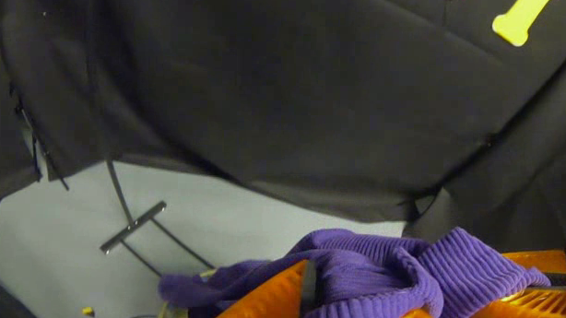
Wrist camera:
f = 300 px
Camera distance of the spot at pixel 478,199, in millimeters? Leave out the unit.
837
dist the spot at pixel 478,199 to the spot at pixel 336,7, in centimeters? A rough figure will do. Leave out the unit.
83
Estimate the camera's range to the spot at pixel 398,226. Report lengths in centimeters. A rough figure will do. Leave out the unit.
109
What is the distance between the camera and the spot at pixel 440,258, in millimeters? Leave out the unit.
126
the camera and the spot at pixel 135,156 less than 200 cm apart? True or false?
True.
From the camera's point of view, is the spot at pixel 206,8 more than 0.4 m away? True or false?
True.
